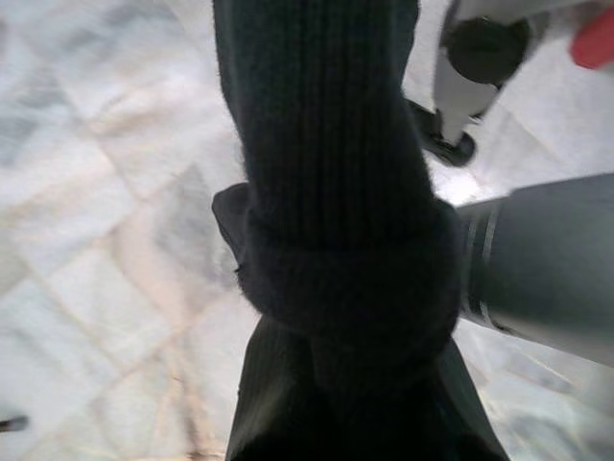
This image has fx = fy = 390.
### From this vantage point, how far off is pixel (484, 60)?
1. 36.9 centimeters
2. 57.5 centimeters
1. 36.9 centimeters

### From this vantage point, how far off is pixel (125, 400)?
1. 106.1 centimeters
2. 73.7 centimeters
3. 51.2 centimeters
2. 73.7 centimeters

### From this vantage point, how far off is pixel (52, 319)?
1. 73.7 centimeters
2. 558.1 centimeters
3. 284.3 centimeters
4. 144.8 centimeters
1. 73.7 centimeters

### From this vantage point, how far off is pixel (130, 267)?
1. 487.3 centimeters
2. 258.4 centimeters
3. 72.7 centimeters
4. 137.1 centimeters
3. 72.7 centimeters

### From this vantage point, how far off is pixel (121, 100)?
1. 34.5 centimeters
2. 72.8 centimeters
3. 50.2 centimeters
2. 72.8 centimeters

